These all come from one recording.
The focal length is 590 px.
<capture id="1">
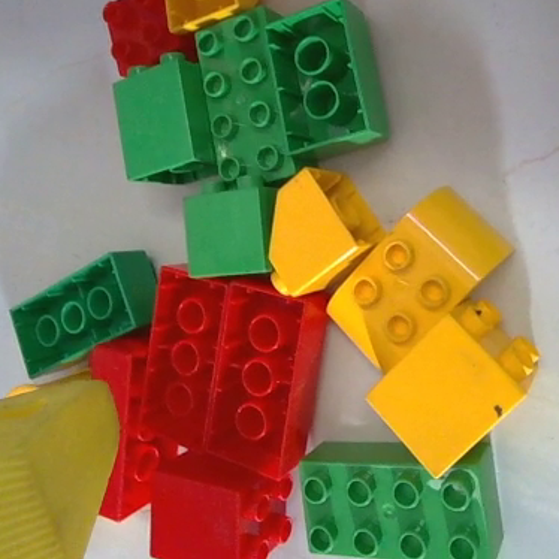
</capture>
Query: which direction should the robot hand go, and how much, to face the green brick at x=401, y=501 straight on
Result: 9 millimetres to the right, 95 millimetres down
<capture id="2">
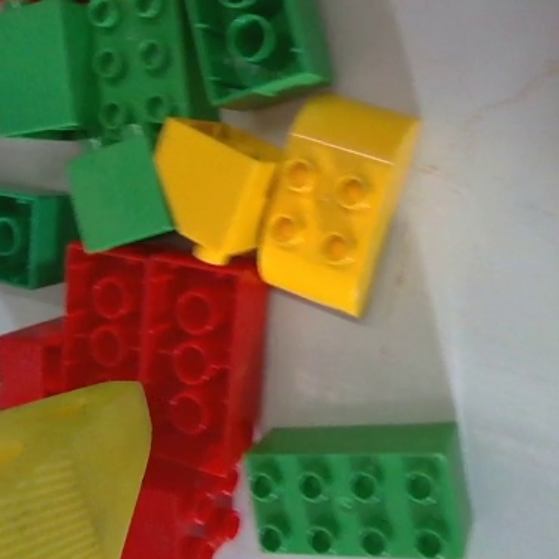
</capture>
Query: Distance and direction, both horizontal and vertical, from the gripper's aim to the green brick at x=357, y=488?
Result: 5 millimetres to the left, 74 millimetres down
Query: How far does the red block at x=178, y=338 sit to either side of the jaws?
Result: 61 millimetres to the left
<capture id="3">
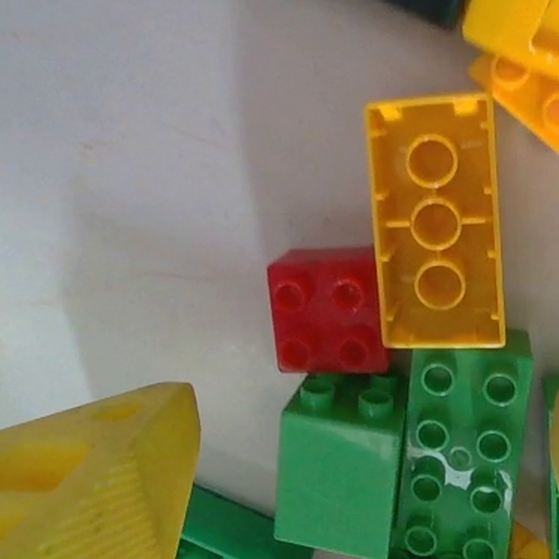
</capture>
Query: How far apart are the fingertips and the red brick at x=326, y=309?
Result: 67 millimetres
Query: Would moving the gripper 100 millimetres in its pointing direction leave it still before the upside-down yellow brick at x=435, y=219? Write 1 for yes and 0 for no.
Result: 0
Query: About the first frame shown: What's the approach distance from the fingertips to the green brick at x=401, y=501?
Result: 53 millimetres
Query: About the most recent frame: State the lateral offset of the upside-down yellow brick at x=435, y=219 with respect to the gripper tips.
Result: 15 millimetres to the right
